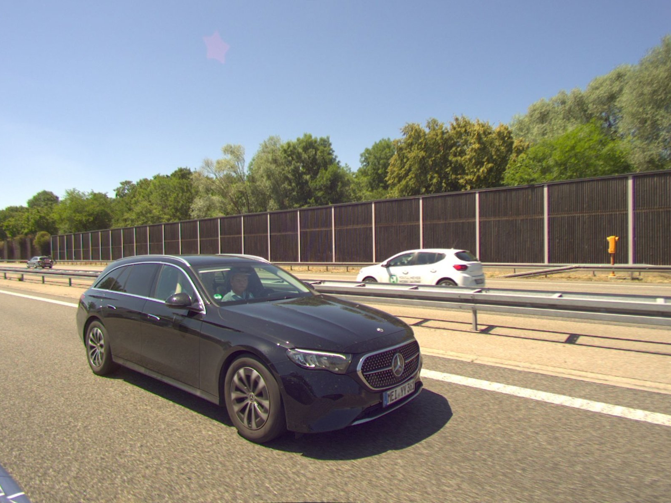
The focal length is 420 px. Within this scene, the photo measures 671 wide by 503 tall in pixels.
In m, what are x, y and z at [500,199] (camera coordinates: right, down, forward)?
(10.26, -3.16, 26.81)

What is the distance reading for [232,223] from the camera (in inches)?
1712

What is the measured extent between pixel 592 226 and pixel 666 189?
3.55m

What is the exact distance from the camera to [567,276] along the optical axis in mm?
10183

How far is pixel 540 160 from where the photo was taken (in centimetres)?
2695

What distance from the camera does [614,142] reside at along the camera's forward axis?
84.7 feet

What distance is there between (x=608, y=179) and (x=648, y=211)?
2.45 metres

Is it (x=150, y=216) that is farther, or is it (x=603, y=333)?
(x=150, y=216)

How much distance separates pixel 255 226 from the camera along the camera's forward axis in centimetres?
4111

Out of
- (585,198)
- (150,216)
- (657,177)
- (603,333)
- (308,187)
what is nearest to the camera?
(603,333)

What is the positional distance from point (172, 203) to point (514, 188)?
5506 centimetres

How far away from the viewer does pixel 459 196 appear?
93.0 ft

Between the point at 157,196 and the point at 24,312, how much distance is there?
69.5m

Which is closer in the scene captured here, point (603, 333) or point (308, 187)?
point (603, 333)

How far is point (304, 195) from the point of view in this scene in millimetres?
54384

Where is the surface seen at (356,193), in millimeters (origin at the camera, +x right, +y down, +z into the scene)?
(2976, -8064, 60522)

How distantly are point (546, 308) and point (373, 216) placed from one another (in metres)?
26.1

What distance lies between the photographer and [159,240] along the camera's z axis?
174ft

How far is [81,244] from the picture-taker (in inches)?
2740

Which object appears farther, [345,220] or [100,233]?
[100,233]

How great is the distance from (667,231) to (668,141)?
51.8ft

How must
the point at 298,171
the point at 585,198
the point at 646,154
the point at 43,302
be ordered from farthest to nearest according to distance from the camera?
the point at 298,171, the point at 646,154, the point at 585,198, the point at 43,302

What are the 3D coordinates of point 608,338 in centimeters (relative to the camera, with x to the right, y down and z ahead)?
(426, 132, 680)
